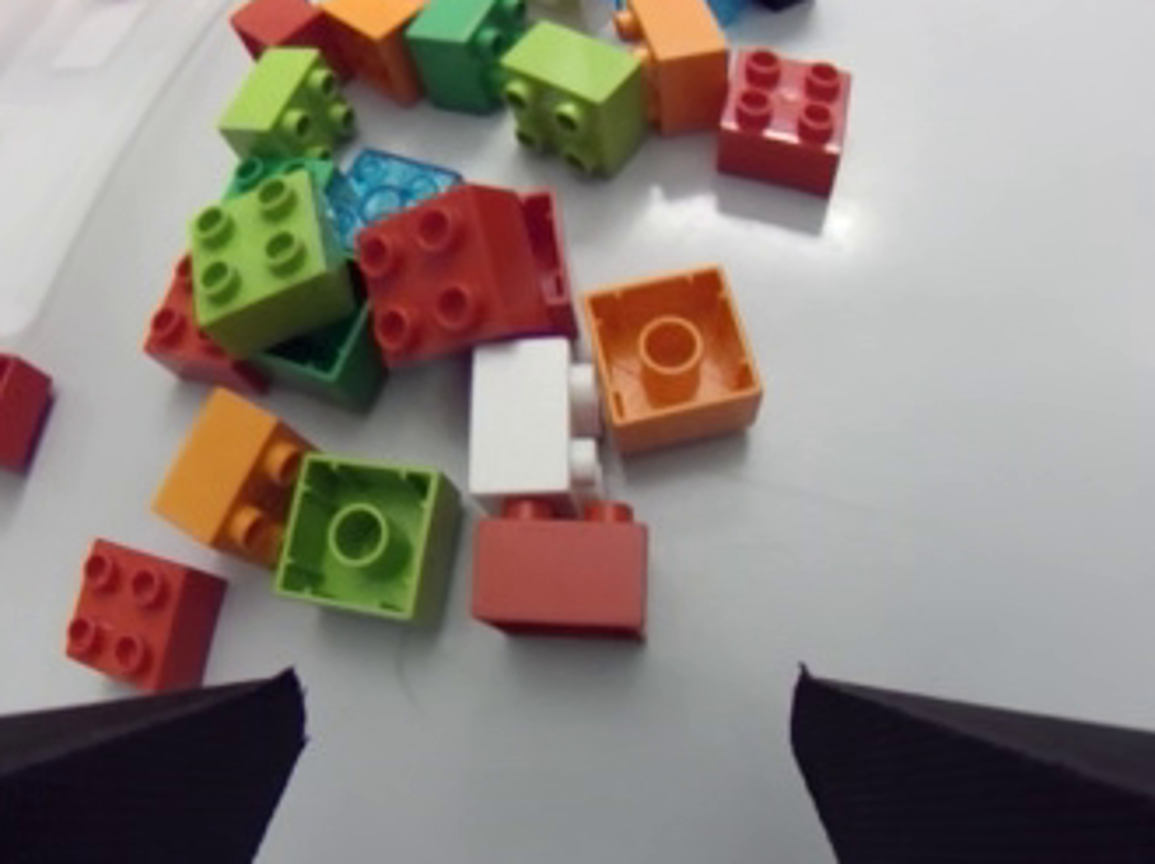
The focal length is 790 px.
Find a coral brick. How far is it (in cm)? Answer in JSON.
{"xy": [561, 575], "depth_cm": 14.2}
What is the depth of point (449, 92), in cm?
20.7
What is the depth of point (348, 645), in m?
0.177
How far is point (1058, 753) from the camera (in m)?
0.053
